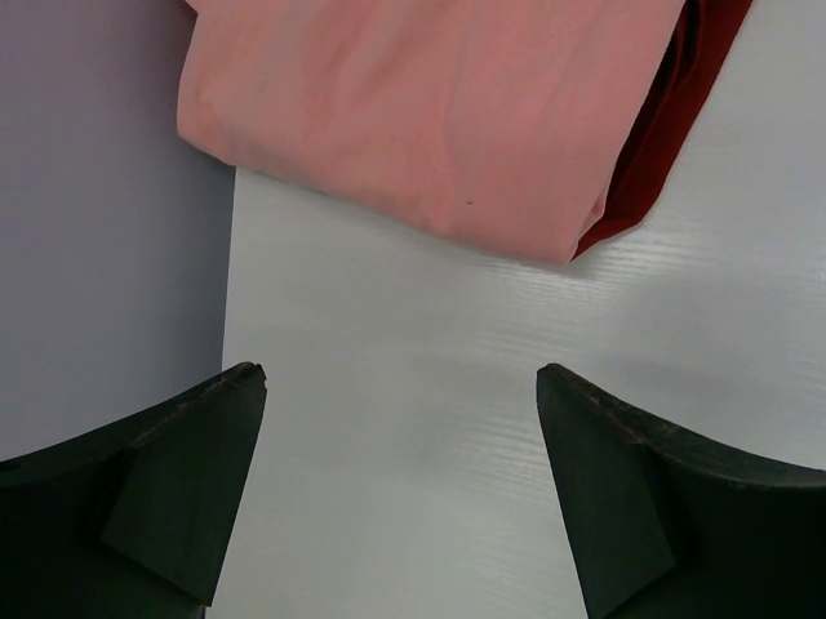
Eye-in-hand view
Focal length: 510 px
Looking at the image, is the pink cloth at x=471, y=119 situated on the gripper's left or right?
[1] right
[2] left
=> 1
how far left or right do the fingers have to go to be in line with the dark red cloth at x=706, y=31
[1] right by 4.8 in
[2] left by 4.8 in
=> 1
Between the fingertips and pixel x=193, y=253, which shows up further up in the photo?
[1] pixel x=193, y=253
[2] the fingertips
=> 1
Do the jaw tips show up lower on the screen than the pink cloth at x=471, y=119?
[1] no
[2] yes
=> 2
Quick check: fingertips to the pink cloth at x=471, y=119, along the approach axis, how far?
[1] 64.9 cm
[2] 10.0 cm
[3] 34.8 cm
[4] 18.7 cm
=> 2
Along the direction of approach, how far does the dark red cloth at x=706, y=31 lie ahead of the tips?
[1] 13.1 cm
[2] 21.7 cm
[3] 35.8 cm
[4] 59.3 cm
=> 1
